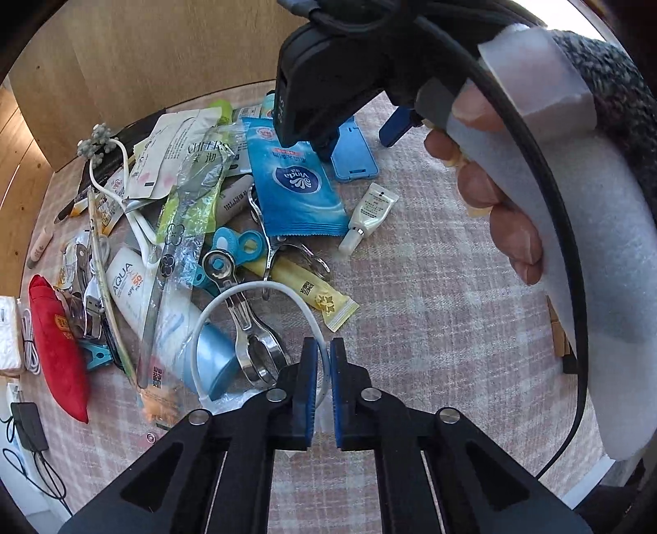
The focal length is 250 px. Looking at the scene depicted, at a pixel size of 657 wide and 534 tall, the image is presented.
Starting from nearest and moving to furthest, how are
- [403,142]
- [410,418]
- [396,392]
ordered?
[410,418] → [396,392] → [403,142]

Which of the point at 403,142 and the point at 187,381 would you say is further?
the point at 403,142

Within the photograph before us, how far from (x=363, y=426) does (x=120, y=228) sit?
9.48 inches

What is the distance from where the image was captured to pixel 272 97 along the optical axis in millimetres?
186

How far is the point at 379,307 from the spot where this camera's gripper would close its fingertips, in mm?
44

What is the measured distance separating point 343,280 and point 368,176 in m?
0.084

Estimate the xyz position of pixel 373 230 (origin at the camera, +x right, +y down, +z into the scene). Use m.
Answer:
(0.032, -0.031, 0.163)

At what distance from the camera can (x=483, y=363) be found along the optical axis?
144 millimetres

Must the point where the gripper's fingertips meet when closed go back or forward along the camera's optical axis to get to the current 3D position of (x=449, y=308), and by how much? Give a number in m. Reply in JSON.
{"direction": "forward", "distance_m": 0.024}

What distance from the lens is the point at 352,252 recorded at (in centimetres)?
15.6

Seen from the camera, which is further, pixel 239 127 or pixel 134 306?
pixel 239 127

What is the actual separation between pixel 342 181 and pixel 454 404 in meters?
0.177

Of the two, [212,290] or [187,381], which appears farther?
[212,290]

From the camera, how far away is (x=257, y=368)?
12.3 cm

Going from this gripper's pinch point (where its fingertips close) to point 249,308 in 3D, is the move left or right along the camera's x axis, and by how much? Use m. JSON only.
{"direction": "left", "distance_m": 0.040}

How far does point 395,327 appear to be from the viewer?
0.495 feet

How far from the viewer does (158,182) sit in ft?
0.456

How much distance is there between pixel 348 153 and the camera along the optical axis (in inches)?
7.26

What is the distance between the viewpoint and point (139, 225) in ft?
0.473

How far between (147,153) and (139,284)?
4.08 inches

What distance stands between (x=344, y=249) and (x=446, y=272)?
7.4cm

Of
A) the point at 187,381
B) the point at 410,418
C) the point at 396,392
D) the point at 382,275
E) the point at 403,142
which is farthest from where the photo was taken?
the point at 403,142

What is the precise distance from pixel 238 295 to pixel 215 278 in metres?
0.015

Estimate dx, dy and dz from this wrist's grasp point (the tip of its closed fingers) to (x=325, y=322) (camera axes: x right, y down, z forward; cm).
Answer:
(0.0, -0.9, 1.6)

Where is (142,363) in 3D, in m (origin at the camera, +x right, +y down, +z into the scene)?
(-0.111, 0.052, 0.117)

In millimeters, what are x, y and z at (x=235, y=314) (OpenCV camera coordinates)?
(-48, 20, 127)

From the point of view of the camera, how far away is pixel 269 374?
12.4cm
